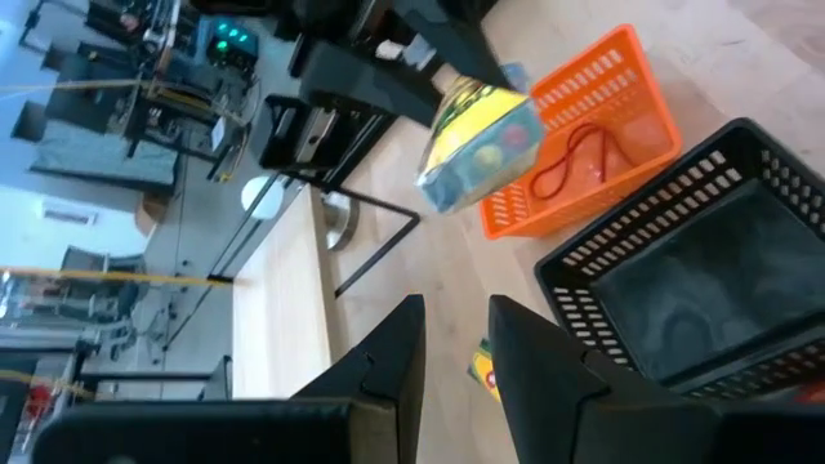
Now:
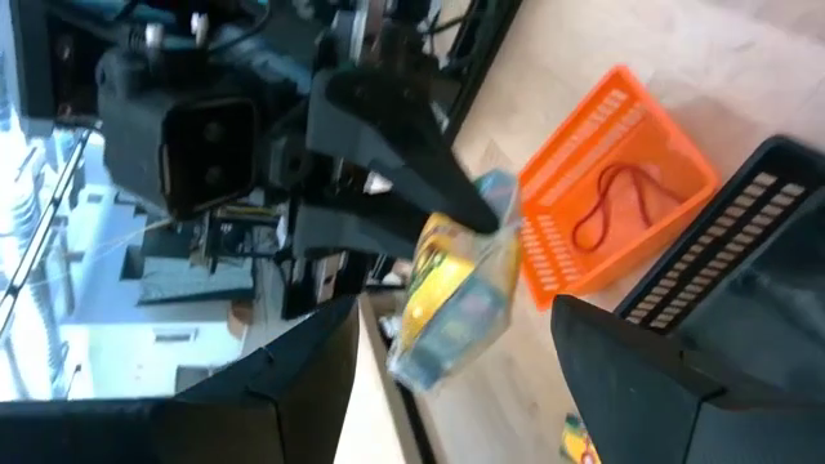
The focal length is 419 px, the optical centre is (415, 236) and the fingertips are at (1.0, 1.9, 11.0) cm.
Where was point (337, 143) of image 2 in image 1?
out of view
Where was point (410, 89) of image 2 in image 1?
out of view
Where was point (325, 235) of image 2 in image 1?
[337, 80]
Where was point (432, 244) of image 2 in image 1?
[476, 84]
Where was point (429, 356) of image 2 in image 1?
[454, 178]
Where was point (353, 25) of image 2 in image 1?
out of view
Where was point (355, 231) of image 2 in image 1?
[369, 83]
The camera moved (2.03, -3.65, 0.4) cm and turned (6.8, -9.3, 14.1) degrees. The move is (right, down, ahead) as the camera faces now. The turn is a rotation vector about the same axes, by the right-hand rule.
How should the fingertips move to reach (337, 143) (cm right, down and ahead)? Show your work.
Match in image 1: out of view, so can't triangulate
Estimated depth: about 15.4 cm
Right of the camera = (x - centre x) * depth / focal length = (337 - 415) * 15.4 / 419 = -2.9 cm
Down from the camera = (y - centre y) * depth / focal length = (143 - 236) * 15.4 / 419 = -3.4 cm
Offset = (right, down, depth) - fingertips = (-2.9, -3.4, 15.4) - (1.0, 1.9, 11.0) = (-3.9, -5.3, 4.4) cm
Between the fingers? no
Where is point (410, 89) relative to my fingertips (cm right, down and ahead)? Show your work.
Match in image 1: out of view, so can't triangulate
Estimated depth: about 16.9 cm
Right of the camera = (x - centre x) * depth / focal length = (410 - 415) * 16.9 / 419 = -0.2 cm
Down from the camera = (y - centre y) * depth / focal length = (89 - 236) * 16.9 / 419 = -5.9 cm
Offset = (right, down, depth) - fingertips = (-0.2, -5.9, 16.9) - (1.0, 1.9, 11.0) = (-1.2, -7.8, 5.9) cm
Between the fingers? no
